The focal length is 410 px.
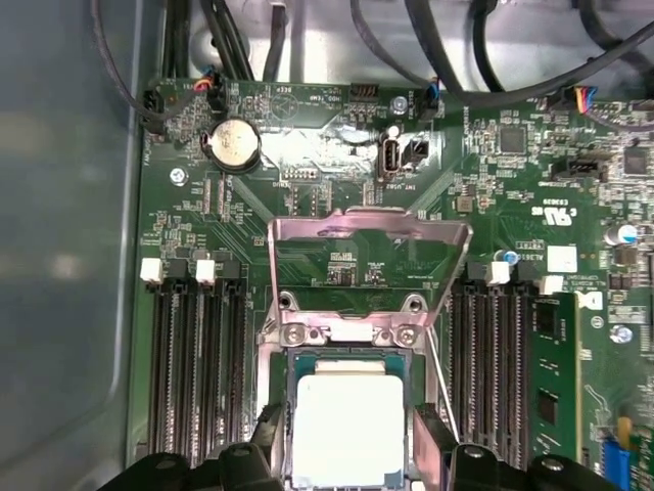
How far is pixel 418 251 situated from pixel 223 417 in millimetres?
108

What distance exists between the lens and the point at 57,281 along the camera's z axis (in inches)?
4.80

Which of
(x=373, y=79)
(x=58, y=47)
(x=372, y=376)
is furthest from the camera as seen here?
(x=373, y=79)

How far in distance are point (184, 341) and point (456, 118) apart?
0.153 m

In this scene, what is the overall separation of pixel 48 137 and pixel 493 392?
0.610 ft

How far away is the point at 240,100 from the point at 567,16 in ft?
0.559

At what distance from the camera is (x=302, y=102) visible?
17.9cm

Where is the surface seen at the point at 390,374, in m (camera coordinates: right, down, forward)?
(0.027, 0.051, 0.167)

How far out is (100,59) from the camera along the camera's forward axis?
0.470 feet

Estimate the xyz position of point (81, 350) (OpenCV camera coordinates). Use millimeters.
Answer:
(-83, 34, 136)

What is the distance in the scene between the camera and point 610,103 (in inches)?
7.36

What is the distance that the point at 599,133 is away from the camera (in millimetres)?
185

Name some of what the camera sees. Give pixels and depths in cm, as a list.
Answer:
- green motherboard [480,206]: 18.0 cm
- hinged silver metal plate [367,246]: 17.6 cm

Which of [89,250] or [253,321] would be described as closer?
[89,250]

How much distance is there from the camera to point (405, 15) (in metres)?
0.198

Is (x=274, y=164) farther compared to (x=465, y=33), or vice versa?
(x=465, y=33)

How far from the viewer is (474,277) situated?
0.161m

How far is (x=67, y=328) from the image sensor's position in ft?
0.420
